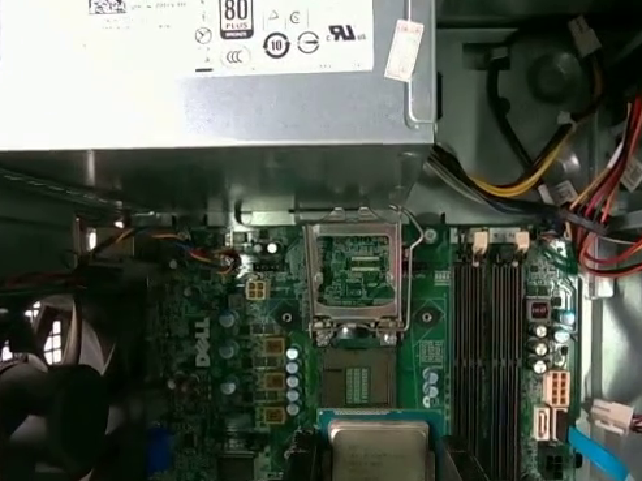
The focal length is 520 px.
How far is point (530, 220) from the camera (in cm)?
27.7
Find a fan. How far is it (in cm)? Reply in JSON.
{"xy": [70, 429], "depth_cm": 17.6}
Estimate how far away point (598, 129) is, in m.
0.273
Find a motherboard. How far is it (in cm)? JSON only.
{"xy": [383, 338], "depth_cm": 27.5}
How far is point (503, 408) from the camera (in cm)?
27.2
